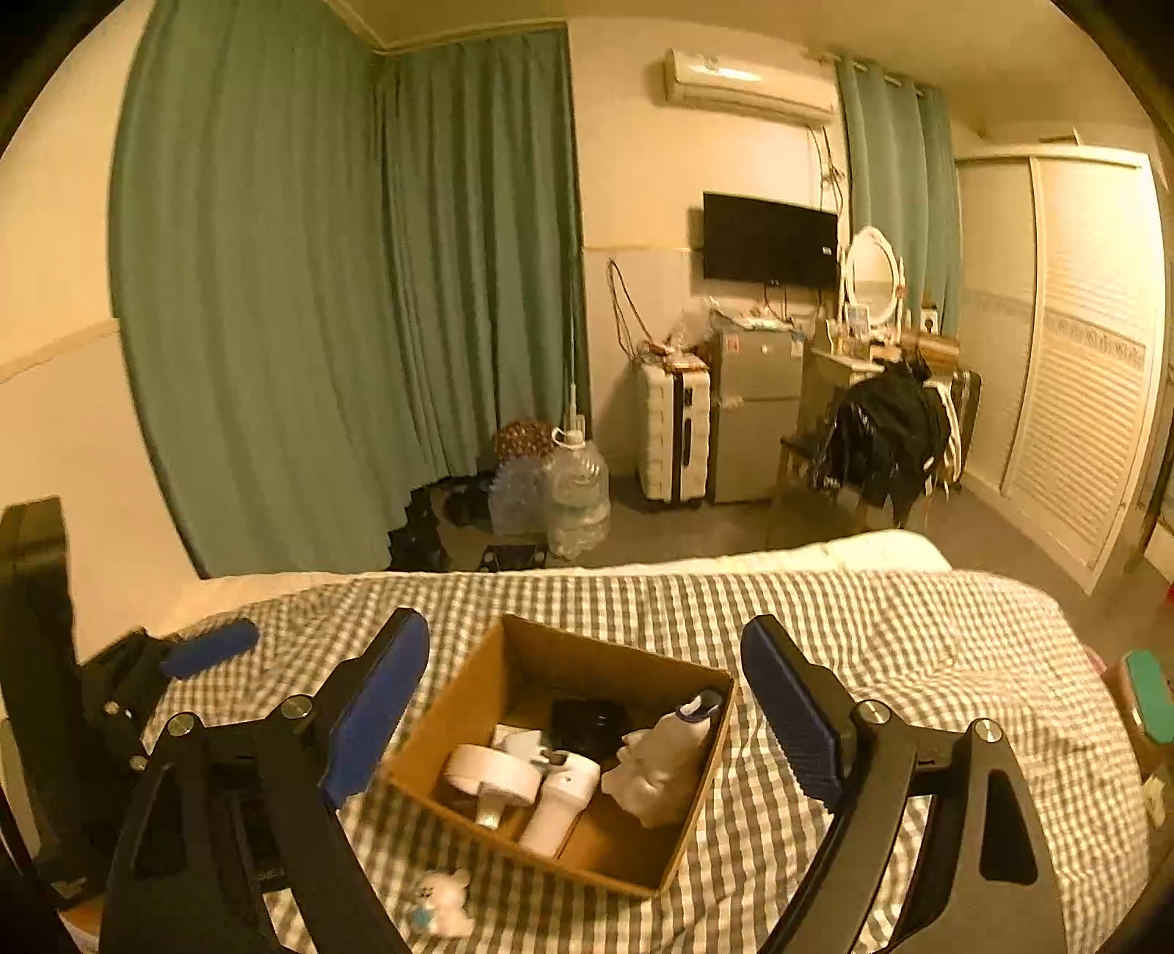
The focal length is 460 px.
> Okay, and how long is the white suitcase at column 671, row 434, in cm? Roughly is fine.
64 centimeters
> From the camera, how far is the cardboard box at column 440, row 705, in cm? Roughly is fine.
31 centimeters
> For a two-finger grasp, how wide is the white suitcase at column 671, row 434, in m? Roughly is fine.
0.29 meters
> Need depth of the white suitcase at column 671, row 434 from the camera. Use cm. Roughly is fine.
181 centimeters
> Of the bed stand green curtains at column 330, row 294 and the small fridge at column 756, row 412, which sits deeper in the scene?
The small fridge
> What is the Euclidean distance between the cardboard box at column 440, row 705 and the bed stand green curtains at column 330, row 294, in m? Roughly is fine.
1.54 meters
